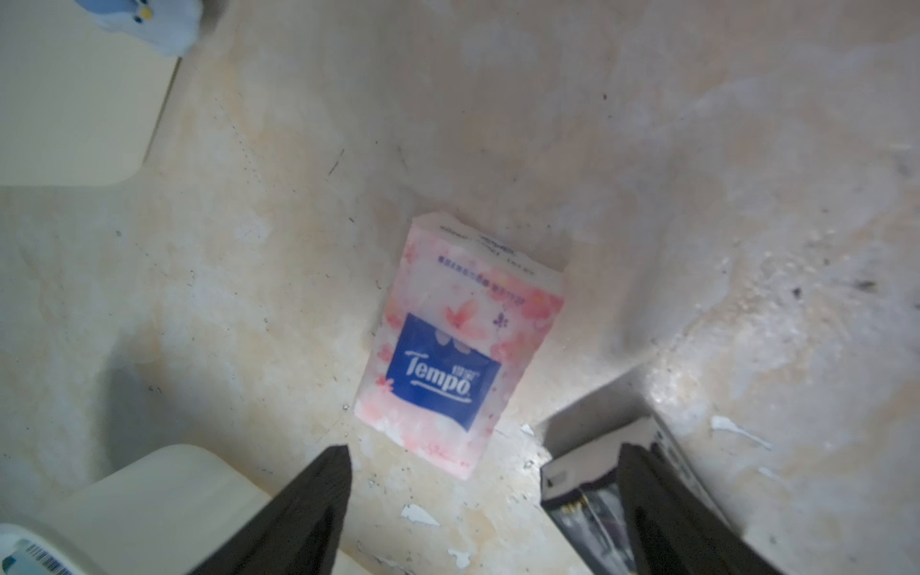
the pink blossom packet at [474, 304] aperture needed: 5 cm
